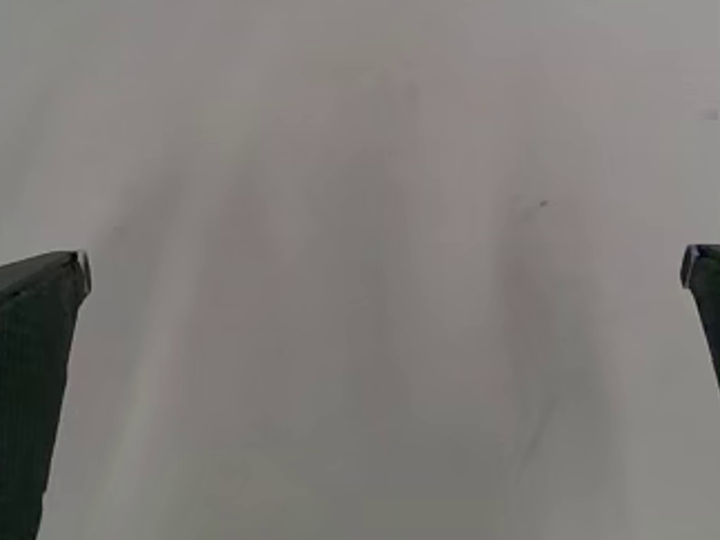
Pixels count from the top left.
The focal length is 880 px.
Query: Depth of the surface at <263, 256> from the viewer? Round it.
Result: About 19 cm.
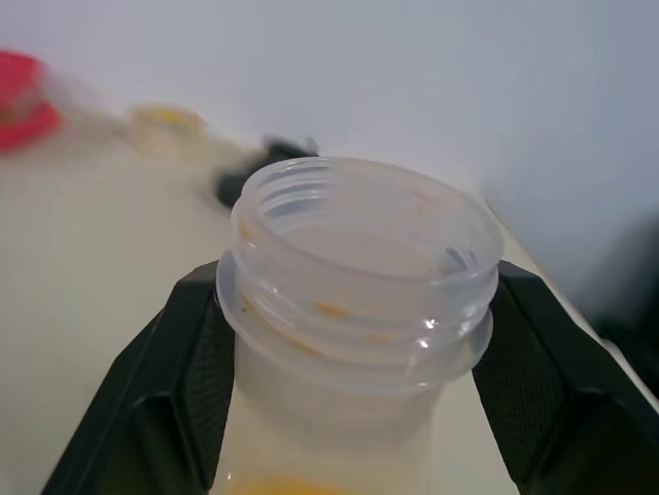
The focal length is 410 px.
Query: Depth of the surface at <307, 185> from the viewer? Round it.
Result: About 9 cm.
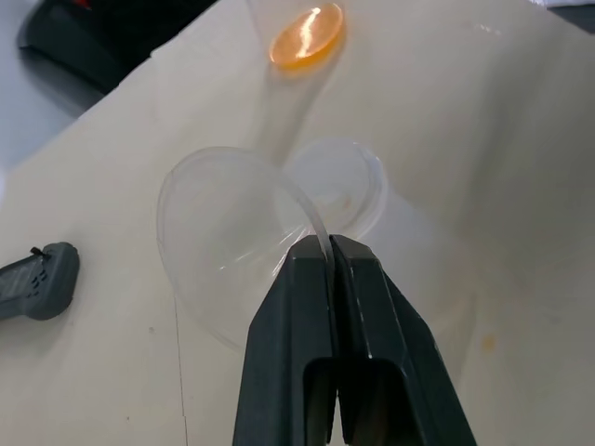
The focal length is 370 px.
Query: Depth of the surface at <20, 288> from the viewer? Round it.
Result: About 43 cm.
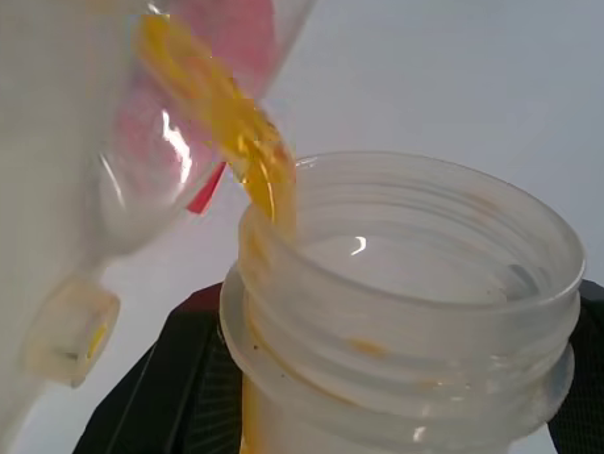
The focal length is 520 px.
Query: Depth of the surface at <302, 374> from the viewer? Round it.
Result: About 7 cm.
